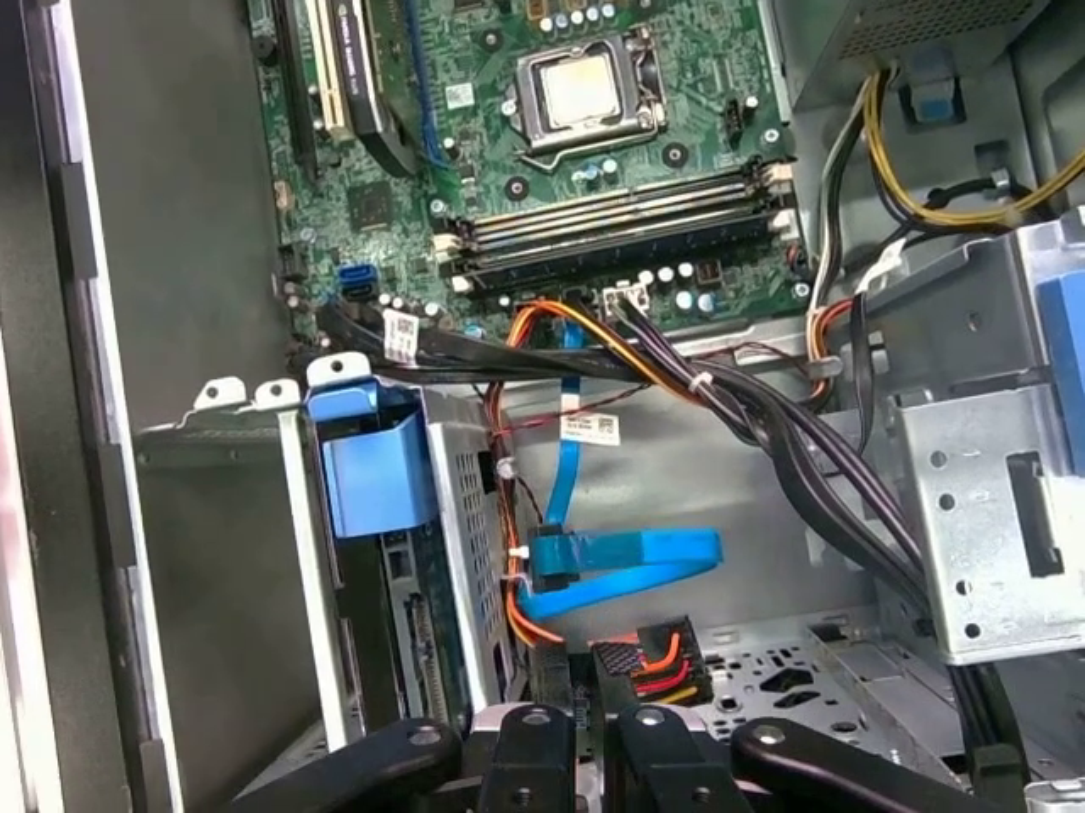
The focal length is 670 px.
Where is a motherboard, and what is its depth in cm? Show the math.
Position in the image: (484, 156)
Edges: (271, 170), (787, 165)
Apparent size = sqrt((787 - 271)^2 + (170 - 165)^2) = 516 px
Actual size ≈ 24.5 cm
Depth = focal length * actual size / apparent size = 670 * 24.5 / 516 = 31.8 cm
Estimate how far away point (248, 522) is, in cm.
26.7
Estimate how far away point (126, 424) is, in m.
0.17
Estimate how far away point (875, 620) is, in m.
0.30
